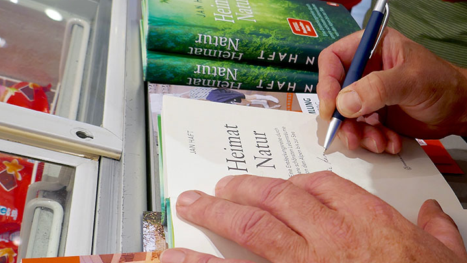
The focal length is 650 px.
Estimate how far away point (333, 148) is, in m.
0.495
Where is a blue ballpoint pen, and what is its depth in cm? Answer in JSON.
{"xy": [363, 55], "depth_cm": 49.9}
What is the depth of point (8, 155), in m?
0.434
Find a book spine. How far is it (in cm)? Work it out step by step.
Position in the image: (231, 47)
Edges: (146, 36), (318, 56)
Apparent span = sqrt((318 - 146)^2 + (56 - 36)^2) = 173 px
Actual span ≈ 15.2 cm
Distance = focal length * actual span / apparent span = 650 * 15.2 / 173 = 57.1 cm
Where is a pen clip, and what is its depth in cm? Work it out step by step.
Position in the image: (380, 30)
Edges: (369, 58), (389, 4)
Apparent span = sqrt((389 - 369)^2 + (58 - 4)^2) = 58 px
Actual span ≈ 4.5 cm
Distance = focal length * actual span / apparent span = 650 * 4.5 / 58 = 50.4 cm
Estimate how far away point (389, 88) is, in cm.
46.4
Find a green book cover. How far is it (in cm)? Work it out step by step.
Position in the image: (239, 23)
Edges: (146, 12), (358, 28)
Apparent span = sqrt((358 - 146)^2 + (28 - 12)^2) = 213 px
Actual span ≈ 19.7 cm
Distance = focal length * actual span / apparent span = 650 * 19.7 / 213 = 60.1 cm
